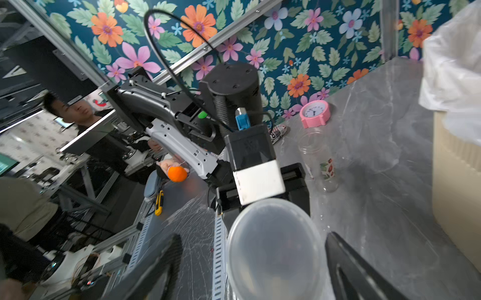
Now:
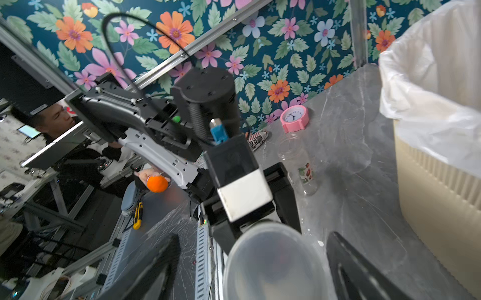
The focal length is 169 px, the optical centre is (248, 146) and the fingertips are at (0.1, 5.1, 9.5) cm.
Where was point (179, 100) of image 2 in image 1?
[205, 94]
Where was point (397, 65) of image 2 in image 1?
[447, 51]
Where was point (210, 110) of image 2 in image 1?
[234, 102]
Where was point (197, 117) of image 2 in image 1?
[222, 109]
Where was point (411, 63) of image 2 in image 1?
[461, 49]
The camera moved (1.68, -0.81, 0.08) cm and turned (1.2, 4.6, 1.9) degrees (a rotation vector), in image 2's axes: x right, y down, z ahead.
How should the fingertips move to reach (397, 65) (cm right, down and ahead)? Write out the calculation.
In image 1: (447, 51)
Lens distortion: small
Corrected for the turn = (447, 51) rotated by (-1.2, -4.6, -1.9) degrees = (413, 57)
Shift in x = 413 - 397 = 16 px
Pixels from centre = 413 - 248 = 165 px
Depth = (focal length × move right - pixels from centre × move ahead) / shift = (169 × 1.68 - 165 × 0.08) / 16 = (283.92 - 13.2) / 16 = 270.72 / 16 = 16.9 cm
Right of the camera ≈ 15.0 cm
Down from the camera ≈ -7.6 cm
Offset = (right, down, depth) - fingertips = (15.0, -7.6, 16.9) - (0.1, 5.1, 9.5) = (14.9, -12.7, 7.4) cm
Is that point where the fingertips would close? no
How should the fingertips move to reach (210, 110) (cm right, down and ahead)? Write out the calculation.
In image 1: (234, 102)
Lens distortion: small
Corrected for the turn = (234, 102) rotated by (-1.2, -4.6, -1.9) degrees = (219, 106)
Shift in x = 219 - 210 = 9 px, too small to triangulate
Depth ≈ 17.1 cm
Right of the camera ≈ -3.8 cm
Down from the camera ≈ -3.4 cm
Offset = (right, down, depth) - fingertips = (-3.8, -3.4, 17.1) - (0.1, 5.1, 9.5) = (-3.9, -8.5, 7.6) cm
Is that point where the fingertips would close? no
